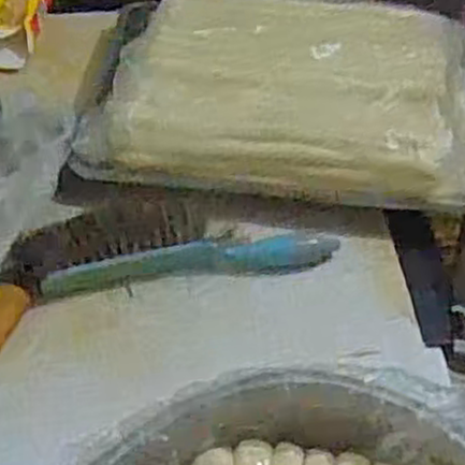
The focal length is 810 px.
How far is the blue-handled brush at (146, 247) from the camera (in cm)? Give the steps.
Edges: (0, 281), (339, 240)
Actual span across the line of sight ≈ 35.9 cm
Span in the image = sqrt((339 - 0)^2 + (281 - 240)^2) = 341 px
Distance = focal length * actual span / span in the image = 810 * 35.9 / 341 = 85.3 cm
